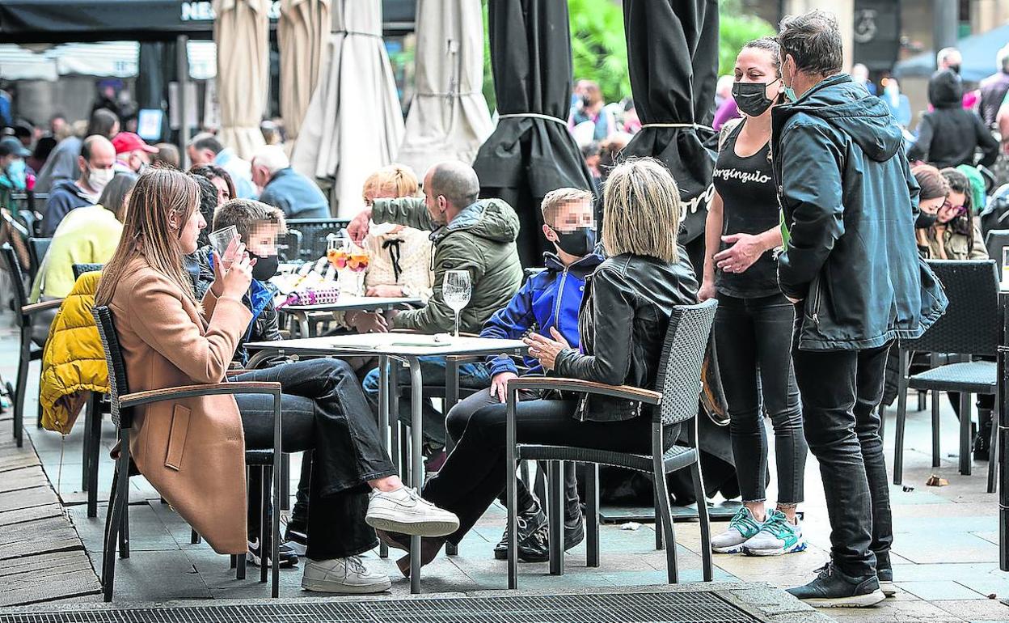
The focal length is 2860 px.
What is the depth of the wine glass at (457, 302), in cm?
1064.1
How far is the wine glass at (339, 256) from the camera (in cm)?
1375.0
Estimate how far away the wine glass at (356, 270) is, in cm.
1378.9
